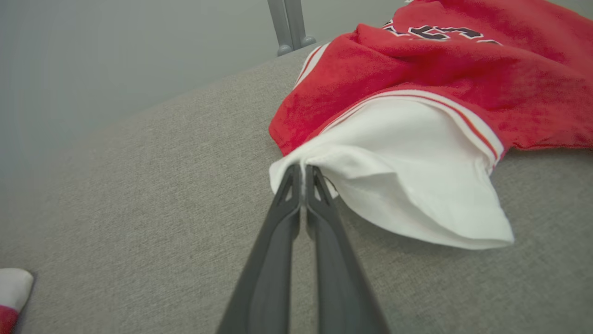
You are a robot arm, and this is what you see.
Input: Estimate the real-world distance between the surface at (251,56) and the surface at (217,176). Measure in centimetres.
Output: 47.7
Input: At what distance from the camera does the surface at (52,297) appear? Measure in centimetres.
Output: 15.0
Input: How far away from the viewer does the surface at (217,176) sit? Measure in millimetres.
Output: 185
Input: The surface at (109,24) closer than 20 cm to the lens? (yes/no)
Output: no
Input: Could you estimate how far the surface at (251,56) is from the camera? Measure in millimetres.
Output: 572
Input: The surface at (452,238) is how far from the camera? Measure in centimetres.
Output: 10.9
